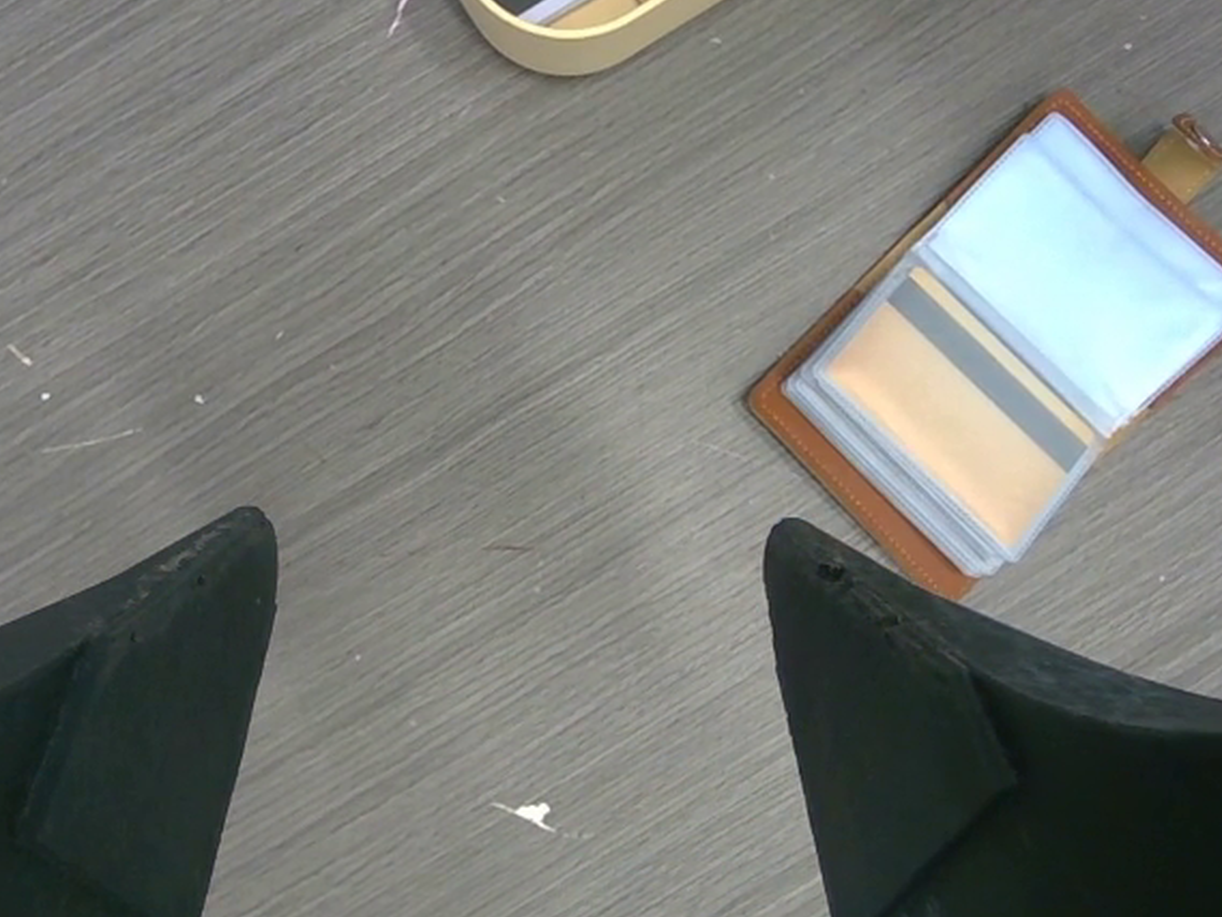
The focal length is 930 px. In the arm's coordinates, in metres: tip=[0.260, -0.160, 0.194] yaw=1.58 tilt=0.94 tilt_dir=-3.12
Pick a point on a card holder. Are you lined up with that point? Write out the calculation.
Card holder: pixel (1186, 157)
Where the gripper would land if it went straight down: (529, 501)
Gap right in the image ≈ 0.226 m
Gap up in the image ≈ 0.120 m
Image right, in the arm's axes = (cos(yaw), sin(yaw)) = (cos(1.58), sin(1.58)) = (-0.009, 1.000)
Image up, in the arm's axes = (-sin(yaw), cos(yaw)) = (-1.000, -0.009)
Move = gap right * image right + gap up * image up = 0.226 * (-0.009, 1.000) + 0.120 * (-1.000, -0.009) = (-0.122, 0.225) m
Target = tip + move = (0.260, -0.160) + (-0.122, 0.225) = (0.138, 0.065) m
Distance to move = sqrt((-0.122)^2 + 0.225^2) = 0.256 m
Lined up (within 0.02 m)? 0.256 >= 0.02, so no
